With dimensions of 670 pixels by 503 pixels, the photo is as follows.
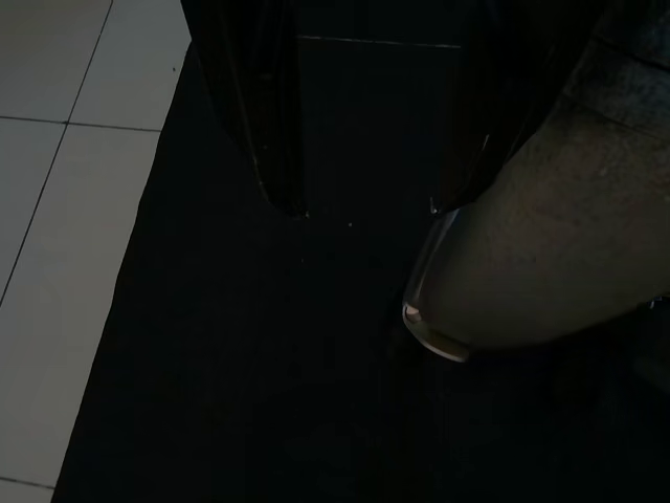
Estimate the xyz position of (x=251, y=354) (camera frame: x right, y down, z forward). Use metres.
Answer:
(-0.105, 0.120, 0.520)

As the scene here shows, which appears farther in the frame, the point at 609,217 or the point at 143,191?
the point at 143,191

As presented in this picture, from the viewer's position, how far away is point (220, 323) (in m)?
0.533

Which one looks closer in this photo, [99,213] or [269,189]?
[269,189]

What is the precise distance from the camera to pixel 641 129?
0.288ft

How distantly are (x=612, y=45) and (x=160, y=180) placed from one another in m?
0.604

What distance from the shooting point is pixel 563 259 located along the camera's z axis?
0.409 ft

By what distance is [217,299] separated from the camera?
0.543 m

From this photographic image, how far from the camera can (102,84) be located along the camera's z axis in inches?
26.63

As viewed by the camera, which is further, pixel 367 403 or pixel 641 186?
pixel 367 403

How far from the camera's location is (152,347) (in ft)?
1.737

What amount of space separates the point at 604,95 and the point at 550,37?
0.117ft

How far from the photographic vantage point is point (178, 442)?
19.57 inches

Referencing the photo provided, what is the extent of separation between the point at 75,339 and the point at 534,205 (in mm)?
615

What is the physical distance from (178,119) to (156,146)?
0.052m

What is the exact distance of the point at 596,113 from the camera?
0.090 m

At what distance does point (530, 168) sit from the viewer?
0.108 meters

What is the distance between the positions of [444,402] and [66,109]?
2.390 ft

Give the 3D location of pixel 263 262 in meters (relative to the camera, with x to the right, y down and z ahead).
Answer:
(-0.095, 0.005, 0.551)

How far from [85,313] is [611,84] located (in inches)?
25.12

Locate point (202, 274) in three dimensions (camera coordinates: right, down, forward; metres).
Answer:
(-0.177, 0.020, 0.553)
